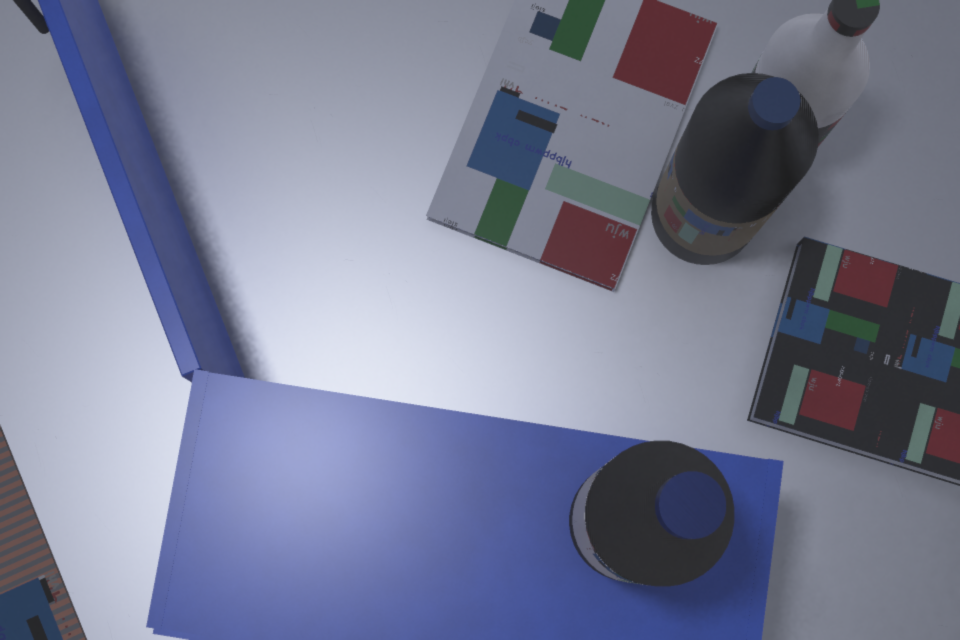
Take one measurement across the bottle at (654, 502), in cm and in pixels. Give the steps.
Physical size: about 7.4 cm
Opposite edges: (641, 583), (664, 441)
Size in pixels = sqrt((664 - 641)^2 + (583 - 441)^2) = 144 px
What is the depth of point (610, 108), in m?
1.25
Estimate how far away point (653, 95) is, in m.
1.25
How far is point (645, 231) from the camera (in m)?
1.25
